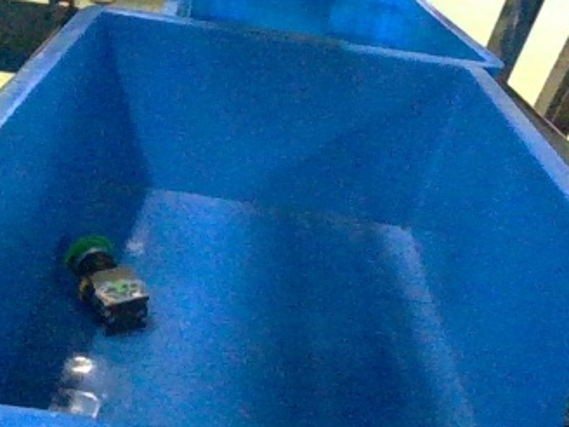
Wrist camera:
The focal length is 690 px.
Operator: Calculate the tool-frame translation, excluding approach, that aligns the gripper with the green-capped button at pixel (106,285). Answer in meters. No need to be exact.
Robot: left: 0.09m; down: 0.21m
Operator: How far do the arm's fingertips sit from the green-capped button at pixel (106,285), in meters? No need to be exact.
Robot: 0.41m
